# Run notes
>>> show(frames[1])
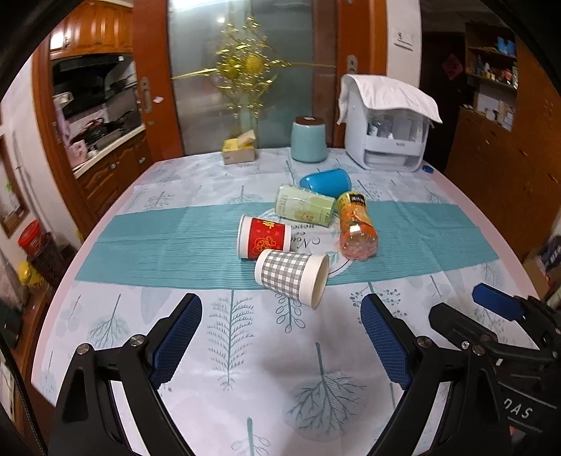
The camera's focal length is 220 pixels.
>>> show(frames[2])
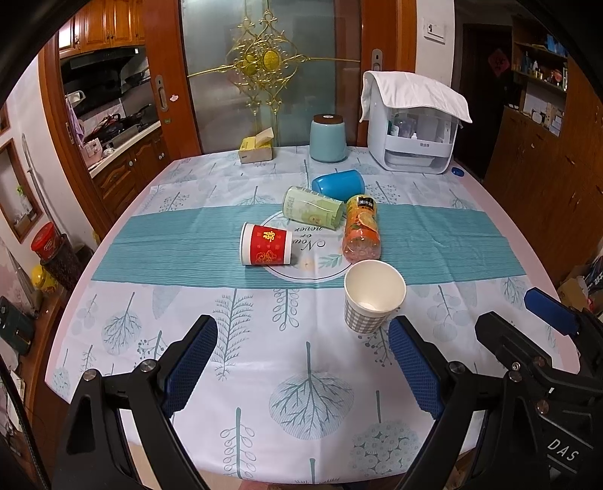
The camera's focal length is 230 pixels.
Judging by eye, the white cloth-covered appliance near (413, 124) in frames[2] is 511 millimetres from the camera.
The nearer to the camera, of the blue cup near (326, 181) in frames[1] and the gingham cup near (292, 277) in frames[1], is the gingham cup.
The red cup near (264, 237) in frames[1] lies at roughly 311 millimetres from the camera.
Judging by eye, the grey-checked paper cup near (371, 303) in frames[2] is 259 millimetres from the camera.
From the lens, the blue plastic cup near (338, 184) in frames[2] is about 464 millimetres away.
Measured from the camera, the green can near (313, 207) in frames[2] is 411 millimetres away.
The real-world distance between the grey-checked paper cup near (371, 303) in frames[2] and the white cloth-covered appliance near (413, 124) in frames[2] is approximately 539 millimetres.
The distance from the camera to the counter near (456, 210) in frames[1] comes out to 457 millimetres.
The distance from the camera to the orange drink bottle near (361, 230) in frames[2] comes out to 348 millimetres.
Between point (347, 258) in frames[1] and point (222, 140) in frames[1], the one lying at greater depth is point (222, 140) in frames[1].
